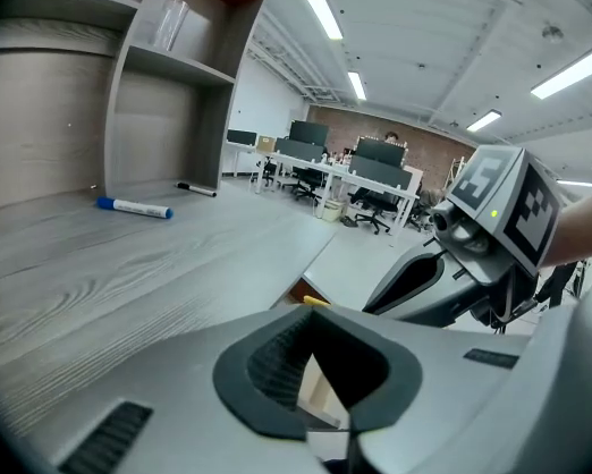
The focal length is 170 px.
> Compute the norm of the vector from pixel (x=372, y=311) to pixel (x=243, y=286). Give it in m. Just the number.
0.13
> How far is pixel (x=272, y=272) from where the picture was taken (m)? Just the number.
0.20
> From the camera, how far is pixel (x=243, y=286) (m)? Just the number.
0.17
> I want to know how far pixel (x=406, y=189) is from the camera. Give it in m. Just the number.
1.79
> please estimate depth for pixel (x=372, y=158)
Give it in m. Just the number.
1.89
